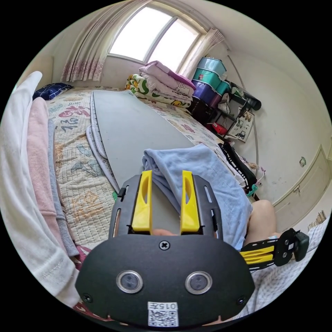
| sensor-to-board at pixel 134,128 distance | 41.5 cm. |
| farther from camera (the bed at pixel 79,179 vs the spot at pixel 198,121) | The spot at pixel 198,121. |
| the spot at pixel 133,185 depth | 9.4 cm. |
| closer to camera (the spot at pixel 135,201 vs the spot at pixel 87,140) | The spot at pixel 135,201. |
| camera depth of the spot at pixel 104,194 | 20.0 cm. |
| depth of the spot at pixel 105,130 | 32.4 cm. |
